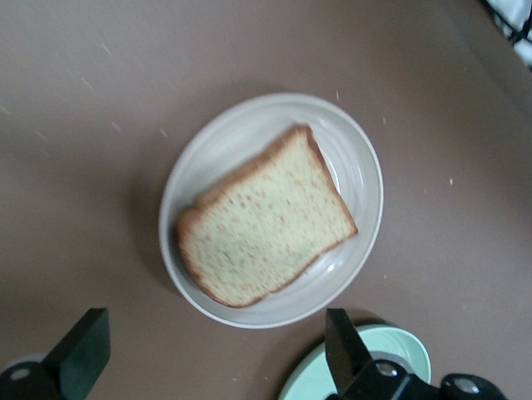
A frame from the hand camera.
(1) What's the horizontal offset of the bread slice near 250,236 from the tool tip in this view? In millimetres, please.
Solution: 17 mm to the right
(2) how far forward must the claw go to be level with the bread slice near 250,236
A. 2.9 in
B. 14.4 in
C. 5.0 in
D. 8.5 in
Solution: C
